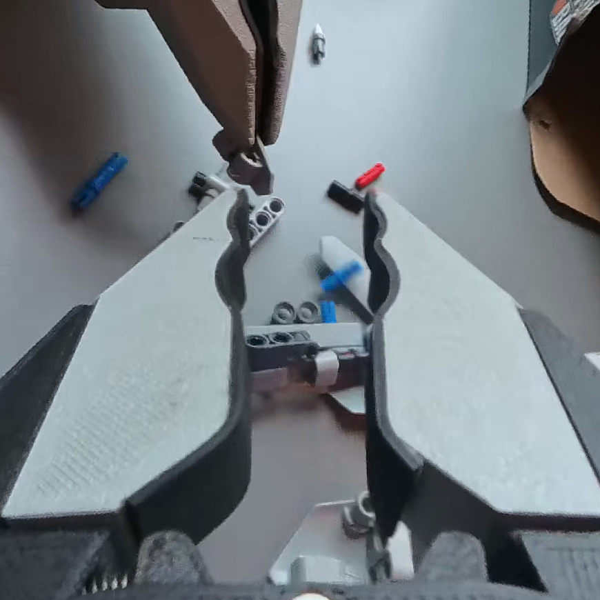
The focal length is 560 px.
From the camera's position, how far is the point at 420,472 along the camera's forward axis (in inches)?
2.77

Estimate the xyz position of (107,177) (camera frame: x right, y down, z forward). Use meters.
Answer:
(-0.062, -0.041, 0.176)

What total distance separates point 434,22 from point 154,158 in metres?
0.17

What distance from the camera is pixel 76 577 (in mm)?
61

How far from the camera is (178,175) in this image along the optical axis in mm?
192

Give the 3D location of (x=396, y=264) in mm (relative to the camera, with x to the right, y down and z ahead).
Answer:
(18, -8, 104)

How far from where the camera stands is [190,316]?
0.09 meters

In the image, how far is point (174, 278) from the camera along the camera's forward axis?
101 millimetres

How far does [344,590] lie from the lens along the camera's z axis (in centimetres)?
5.5

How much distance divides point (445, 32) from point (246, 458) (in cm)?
26.5

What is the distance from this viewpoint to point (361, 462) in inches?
7.31

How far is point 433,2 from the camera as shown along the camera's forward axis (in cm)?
27.9

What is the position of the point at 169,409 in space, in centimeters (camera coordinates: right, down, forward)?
(-1.8, 1.4, 7.8)

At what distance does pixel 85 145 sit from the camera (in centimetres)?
18.2

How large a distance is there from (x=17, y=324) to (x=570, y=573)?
0.15 metres
